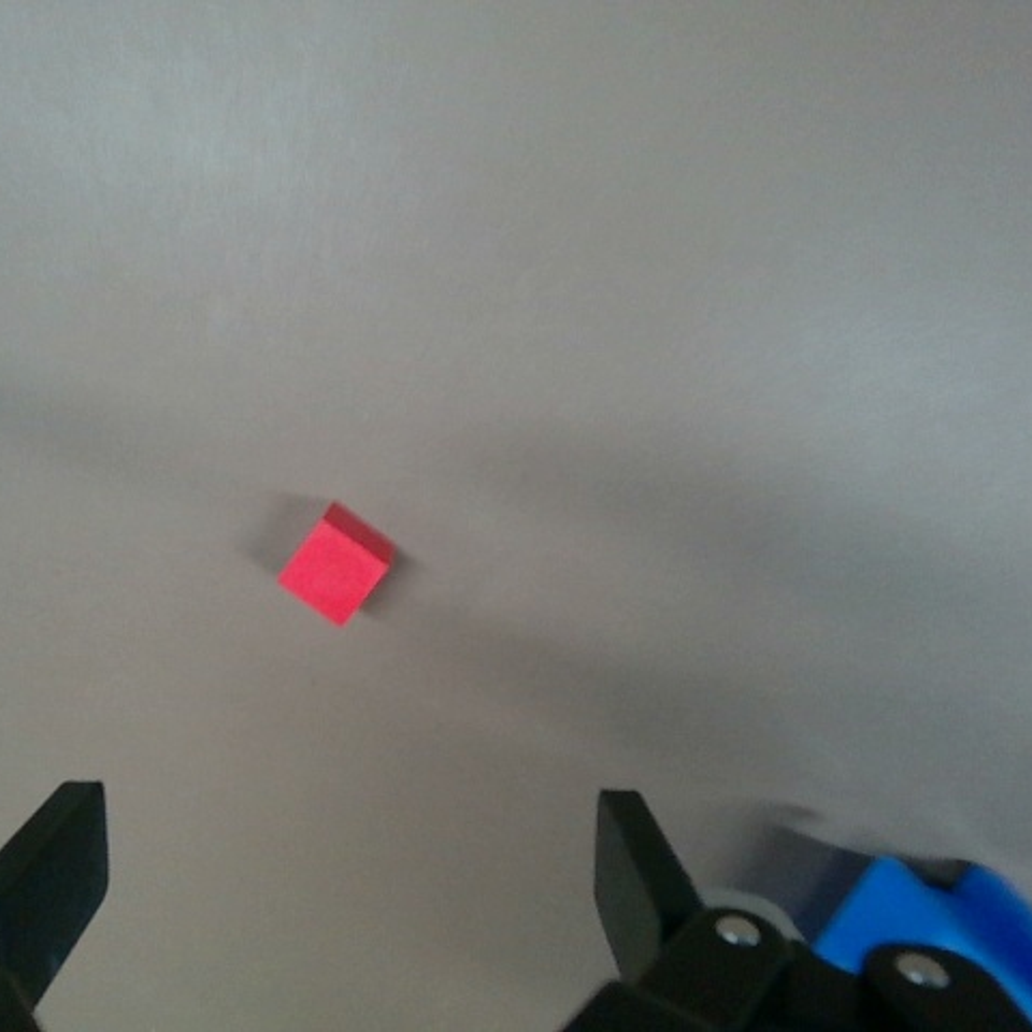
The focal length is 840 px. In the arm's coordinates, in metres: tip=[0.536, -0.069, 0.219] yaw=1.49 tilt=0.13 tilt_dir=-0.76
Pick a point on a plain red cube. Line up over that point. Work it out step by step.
Plain red cube: at (342, 560)
Going straight down, the gripper lands at: (422, 568)
Offset right in the picture ≈ -0.032 m
Offset up in the picture ≈ 0.010 m
Picture right, in the arm's axes = (cos(yaw), sin(yaw)) = (cos(1.49), sin(1.49)) = (0.081, 0.997)
Picture up, in the arm's axes = (-sin(yaw), cos(yaw)) = (-0.997, 0.081)
Move = offset right × picture right + offset up × picture up = -0.032 × (0.081, 0.997) + 0.010 × (-0.997, 0.081) = (-0.013, -0.031) m
Target = tip + move = (0.536, -0.069) + (-0.013, -0.031) = (0.523, -0.100) m
Distance to move = √((-0.013)² + (-0.031)²) = 0.034 m
Lined up before the move (within 0.02 m)? 0.034 ≥ 0.02, so no
